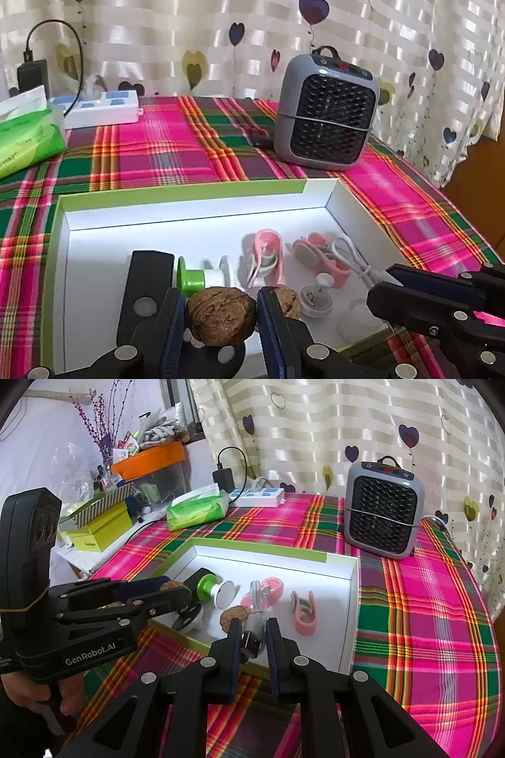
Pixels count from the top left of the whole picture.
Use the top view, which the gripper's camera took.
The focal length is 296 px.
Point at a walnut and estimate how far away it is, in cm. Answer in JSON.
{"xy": [220, 316], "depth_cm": 10.8}
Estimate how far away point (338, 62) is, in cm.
27.4
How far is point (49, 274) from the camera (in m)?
0.147
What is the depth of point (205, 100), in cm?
48.2
